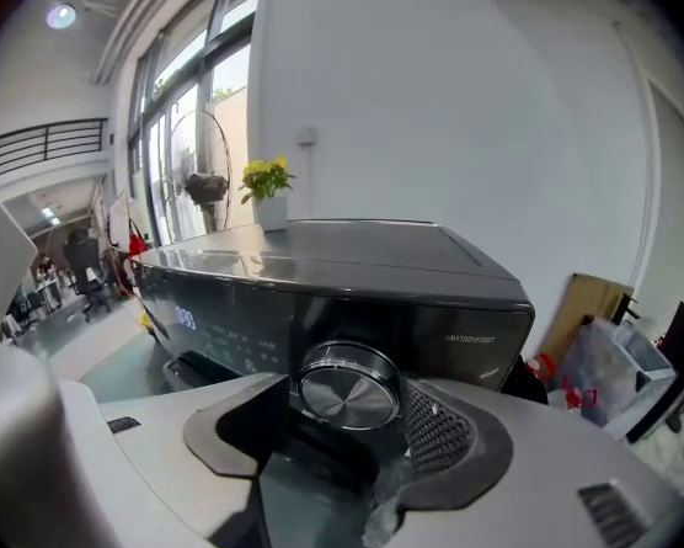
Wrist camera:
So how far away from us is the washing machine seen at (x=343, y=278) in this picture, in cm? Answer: 10.3
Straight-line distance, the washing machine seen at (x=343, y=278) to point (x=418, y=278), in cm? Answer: 4.1
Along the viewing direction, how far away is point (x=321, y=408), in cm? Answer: 9.8
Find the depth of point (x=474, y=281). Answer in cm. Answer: 11.2
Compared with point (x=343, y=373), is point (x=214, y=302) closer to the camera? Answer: No
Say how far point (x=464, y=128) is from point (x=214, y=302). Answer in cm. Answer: 94.8
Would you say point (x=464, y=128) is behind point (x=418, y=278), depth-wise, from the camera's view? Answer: Yes
